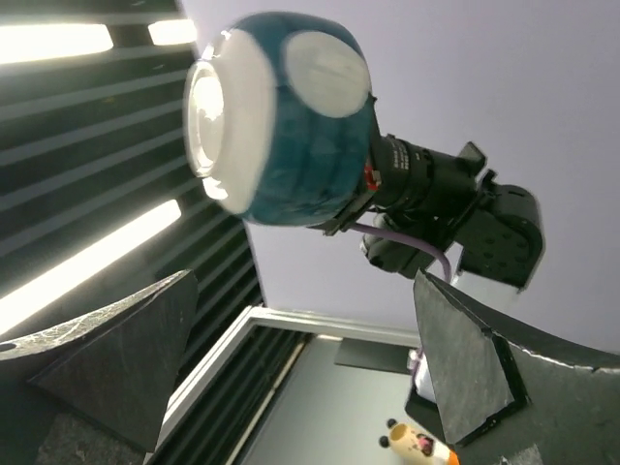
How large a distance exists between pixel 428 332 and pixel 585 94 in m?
0.538

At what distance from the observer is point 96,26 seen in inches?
75.73

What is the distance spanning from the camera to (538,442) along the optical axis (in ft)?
0.220

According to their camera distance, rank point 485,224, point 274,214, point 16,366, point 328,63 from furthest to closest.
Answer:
point 485,224 → point 274,214 → point 328,63 → point 16,366

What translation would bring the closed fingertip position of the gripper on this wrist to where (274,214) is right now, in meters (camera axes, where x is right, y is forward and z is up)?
(-0.017, 0.043, 0.026)

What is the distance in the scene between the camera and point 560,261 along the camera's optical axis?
0.625 metres

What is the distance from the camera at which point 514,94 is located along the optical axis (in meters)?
0.535

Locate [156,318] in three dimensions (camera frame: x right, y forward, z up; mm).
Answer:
(-48, 112, -26)

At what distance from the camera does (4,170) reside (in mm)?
1780

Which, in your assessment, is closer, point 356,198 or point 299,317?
point 356,198

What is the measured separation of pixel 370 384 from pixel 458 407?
3626 mm

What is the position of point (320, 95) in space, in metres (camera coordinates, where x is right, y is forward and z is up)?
(0.001, 0.161, 0.057)

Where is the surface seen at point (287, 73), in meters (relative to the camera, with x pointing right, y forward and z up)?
(-0.013, 0.154, 0.064)

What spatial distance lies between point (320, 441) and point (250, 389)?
0.827 metres

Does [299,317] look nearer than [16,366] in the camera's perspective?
No

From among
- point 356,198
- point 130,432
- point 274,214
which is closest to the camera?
point 130,432

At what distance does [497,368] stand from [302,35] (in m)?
0.143

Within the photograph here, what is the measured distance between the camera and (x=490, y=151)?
1.921ft

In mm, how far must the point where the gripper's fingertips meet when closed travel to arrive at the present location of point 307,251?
716

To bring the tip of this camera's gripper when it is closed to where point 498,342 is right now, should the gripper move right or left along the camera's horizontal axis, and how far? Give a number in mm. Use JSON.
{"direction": "right", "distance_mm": 43}

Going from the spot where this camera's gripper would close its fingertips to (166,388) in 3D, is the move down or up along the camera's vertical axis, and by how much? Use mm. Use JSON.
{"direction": "down", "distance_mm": 31}

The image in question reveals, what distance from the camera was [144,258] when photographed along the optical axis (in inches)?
103.24

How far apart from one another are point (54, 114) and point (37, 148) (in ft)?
0.660

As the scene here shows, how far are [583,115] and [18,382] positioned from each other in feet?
2.098

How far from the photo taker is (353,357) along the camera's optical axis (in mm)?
1044

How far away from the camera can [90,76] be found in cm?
206.6

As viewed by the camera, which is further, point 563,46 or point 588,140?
point 588,140
